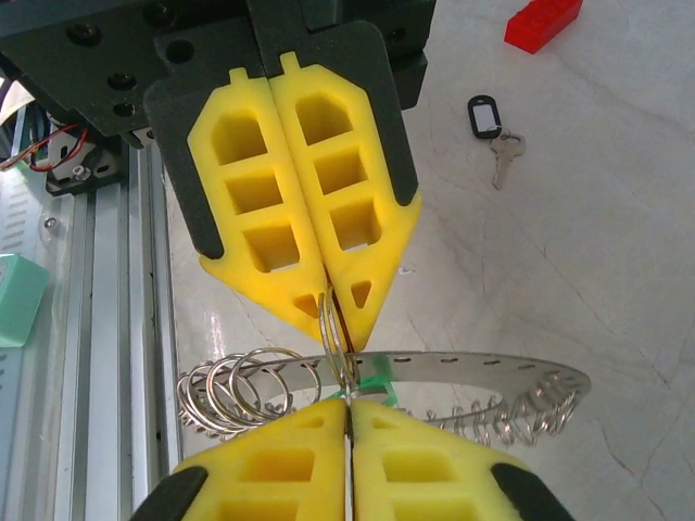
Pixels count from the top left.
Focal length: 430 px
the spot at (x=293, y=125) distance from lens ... 9.1 centimetres
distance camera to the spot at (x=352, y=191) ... 9.4 centimetres
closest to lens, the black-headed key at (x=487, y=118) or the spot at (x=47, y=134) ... the black-headed key at (x=487, y=118)
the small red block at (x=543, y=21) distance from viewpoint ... 35.7 centimetres
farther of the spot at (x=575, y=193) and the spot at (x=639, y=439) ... the spot at (x=575, y=193)
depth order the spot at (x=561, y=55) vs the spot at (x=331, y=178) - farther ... the spot at (x=561, y=55)
